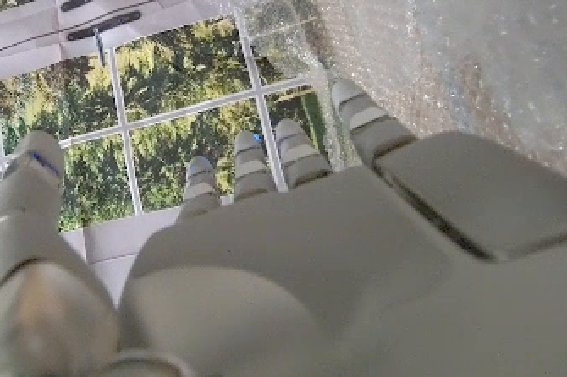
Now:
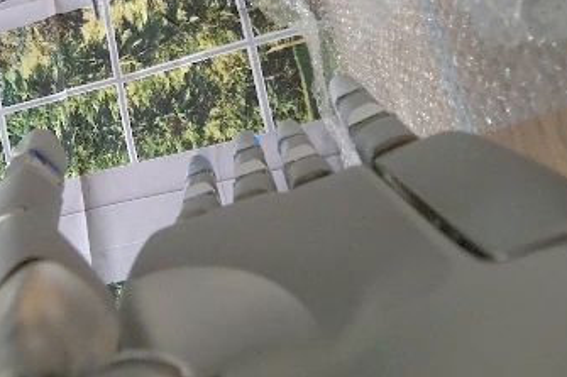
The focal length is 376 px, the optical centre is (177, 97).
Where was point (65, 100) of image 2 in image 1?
[69, 148]
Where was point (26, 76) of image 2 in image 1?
[30, 124]
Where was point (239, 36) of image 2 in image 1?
[246, 85]
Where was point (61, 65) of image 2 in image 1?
[66, 112]
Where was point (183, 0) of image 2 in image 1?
[190, 49]
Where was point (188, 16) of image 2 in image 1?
[195, 64]
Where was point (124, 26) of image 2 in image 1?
[130, 73]
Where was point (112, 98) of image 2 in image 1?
[117, 147]
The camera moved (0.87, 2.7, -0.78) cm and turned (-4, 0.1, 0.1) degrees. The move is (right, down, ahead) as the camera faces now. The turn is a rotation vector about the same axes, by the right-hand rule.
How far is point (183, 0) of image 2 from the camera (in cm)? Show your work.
Same point in image 1: (190, 49)
Lens distortion: small, but non-square pixels can throw off triangulation
Estimated depth ~ 54.2 cm
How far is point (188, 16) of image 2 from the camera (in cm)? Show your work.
Same point in image 1: (195, 64)
Lens distortion: small, but non-square pixels can throw off triangulation
Estimated depth ~ 53.9 cm
